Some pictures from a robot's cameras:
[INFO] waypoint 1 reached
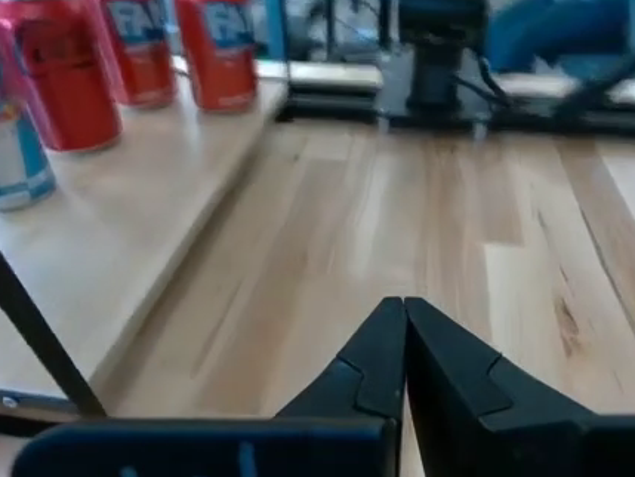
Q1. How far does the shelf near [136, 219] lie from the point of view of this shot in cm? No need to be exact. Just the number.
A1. 34

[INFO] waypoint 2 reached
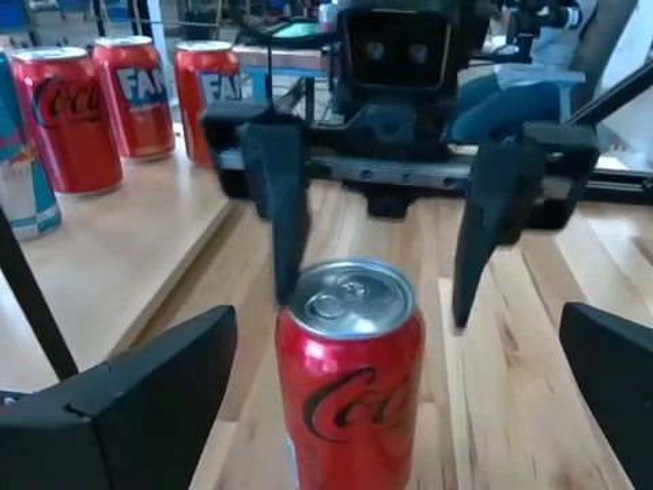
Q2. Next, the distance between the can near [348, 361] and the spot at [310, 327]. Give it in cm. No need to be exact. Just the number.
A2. 2

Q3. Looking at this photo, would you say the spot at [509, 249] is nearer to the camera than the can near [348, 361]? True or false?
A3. false

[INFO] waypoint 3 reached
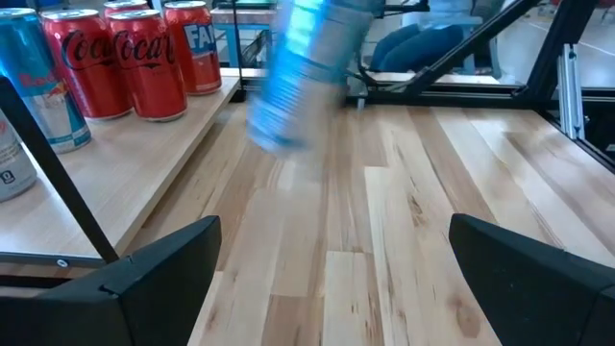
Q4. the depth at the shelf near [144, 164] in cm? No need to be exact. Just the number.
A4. 32

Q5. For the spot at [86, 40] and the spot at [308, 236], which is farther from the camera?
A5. spot at [86, 40]

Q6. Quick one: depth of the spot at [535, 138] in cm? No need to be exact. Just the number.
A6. 46

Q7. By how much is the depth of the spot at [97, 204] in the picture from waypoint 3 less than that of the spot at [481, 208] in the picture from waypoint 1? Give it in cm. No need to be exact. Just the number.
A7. 14

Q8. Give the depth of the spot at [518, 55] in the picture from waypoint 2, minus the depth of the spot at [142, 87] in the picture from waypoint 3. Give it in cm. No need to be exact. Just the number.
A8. 107

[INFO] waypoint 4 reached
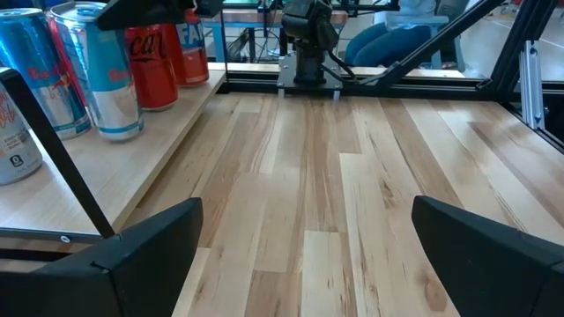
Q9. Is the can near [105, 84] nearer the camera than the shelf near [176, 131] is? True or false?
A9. true

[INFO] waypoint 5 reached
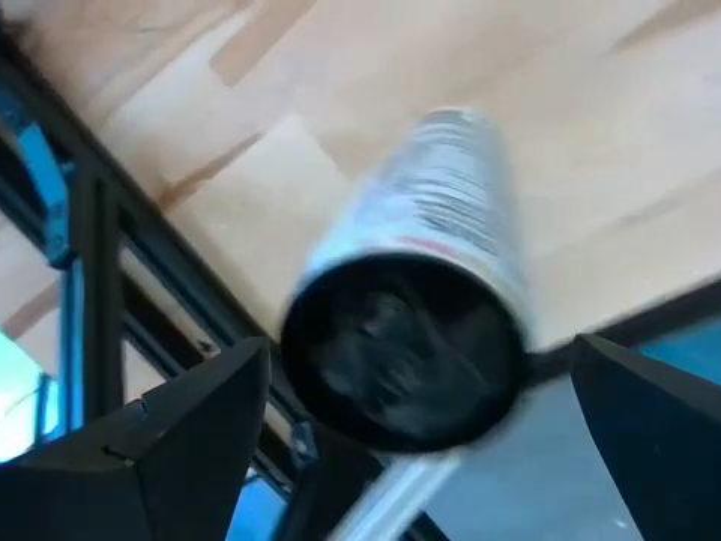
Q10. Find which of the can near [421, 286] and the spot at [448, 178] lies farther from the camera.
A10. spot at [448, 178]

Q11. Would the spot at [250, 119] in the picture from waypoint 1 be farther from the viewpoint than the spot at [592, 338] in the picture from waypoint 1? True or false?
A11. true

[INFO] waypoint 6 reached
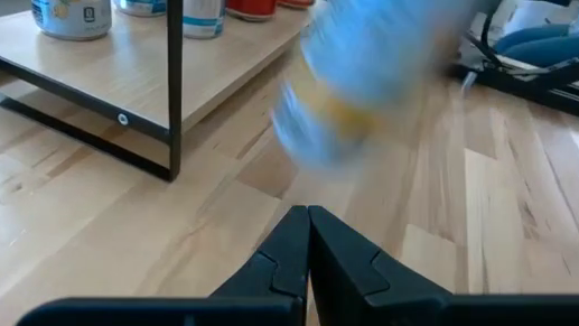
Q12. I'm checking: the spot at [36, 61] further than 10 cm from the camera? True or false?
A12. true

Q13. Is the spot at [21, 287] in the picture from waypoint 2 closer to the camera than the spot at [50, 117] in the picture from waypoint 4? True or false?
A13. true

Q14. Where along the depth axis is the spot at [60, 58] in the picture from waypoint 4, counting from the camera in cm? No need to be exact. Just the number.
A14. 32

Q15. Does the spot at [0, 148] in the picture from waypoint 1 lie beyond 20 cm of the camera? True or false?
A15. true

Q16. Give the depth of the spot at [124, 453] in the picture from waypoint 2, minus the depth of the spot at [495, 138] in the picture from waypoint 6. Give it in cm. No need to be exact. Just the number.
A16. -33

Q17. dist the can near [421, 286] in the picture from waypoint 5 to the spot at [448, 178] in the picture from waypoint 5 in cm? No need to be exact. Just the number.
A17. 4

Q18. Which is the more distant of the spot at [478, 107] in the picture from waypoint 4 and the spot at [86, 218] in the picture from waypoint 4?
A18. spot at [478, 107] in the picture from waypoint 4

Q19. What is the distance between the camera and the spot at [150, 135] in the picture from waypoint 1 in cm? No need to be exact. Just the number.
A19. 45

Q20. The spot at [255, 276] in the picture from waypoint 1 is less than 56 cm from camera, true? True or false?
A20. true

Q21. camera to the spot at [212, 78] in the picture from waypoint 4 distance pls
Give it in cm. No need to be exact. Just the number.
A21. 52

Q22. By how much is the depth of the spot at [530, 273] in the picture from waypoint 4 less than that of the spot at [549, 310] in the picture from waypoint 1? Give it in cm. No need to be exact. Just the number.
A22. 25

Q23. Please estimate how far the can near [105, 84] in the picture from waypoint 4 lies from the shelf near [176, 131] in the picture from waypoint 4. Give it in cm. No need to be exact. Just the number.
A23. 9

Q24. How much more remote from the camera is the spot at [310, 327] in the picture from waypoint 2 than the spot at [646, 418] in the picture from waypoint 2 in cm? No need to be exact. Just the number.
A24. 8

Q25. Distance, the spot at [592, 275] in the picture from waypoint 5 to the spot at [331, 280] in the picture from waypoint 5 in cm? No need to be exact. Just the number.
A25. 19

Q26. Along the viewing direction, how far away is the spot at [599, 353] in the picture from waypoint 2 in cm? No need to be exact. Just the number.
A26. 9

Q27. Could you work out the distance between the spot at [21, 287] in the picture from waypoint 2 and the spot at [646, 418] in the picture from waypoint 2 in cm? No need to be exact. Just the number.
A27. 22

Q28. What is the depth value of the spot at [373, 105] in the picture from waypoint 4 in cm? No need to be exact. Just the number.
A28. 53

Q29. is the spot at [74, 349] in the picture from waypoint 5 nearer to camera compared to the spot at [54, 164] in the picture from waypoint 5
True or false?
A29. true

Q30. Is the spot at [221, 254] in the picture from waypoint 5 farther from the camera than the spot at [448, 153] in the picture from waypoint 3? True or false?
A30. false

